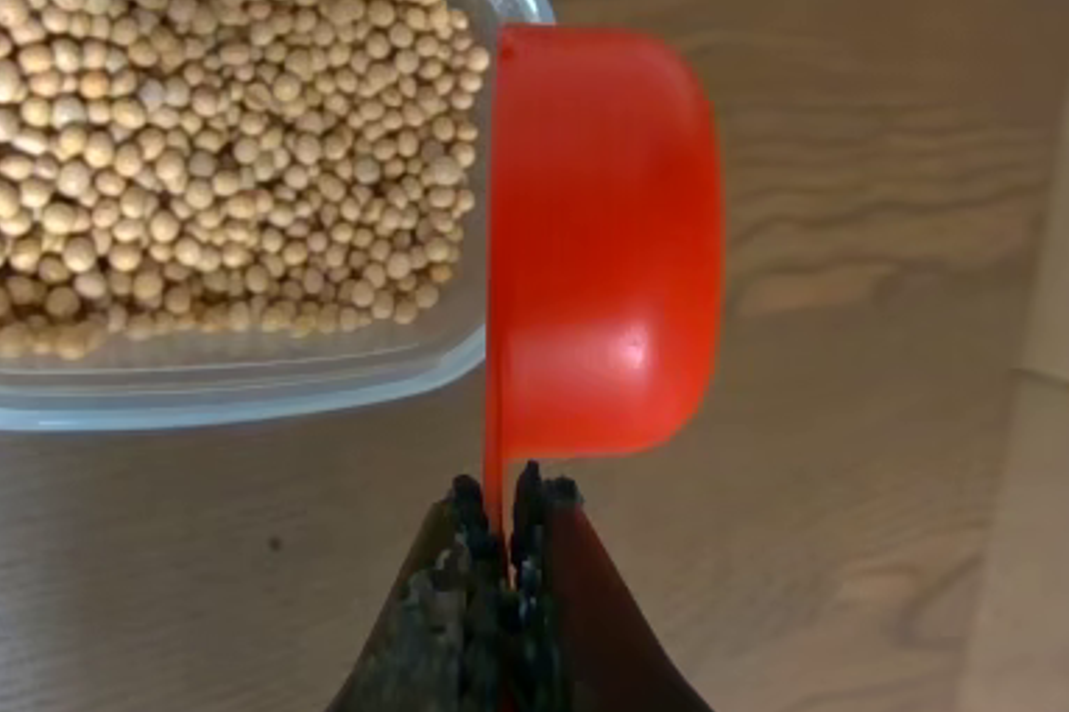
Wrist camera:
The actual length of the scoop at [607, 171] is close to 50 mm.
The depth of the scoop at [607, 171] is 98 mm.
